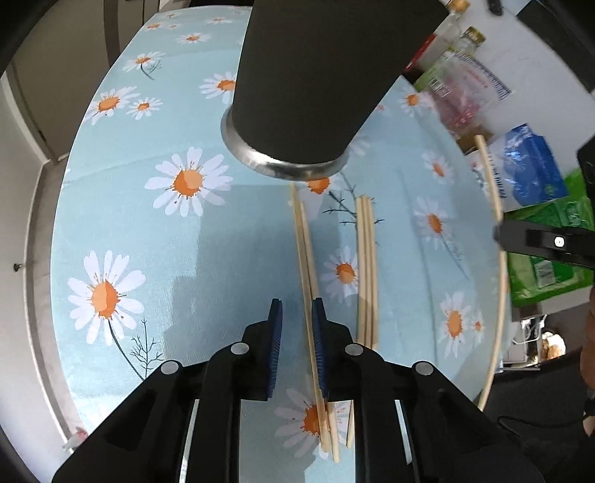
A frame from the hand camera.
The distance between the lens and the spot at column 472, row 218 is 243 millimetres.
The range from the camera to the spot at column 219, row 438 is 40 millimetres.
Taking the spot at column 332, row 302 as the reference, the spot at column 408, row 291 is farther away by 22 millimetres.
The depth of the spot at column 257, row 195 is 157 millimetres.
From where the picture was taken, the spot at column 378, row 178 is about 202 millimetres away.
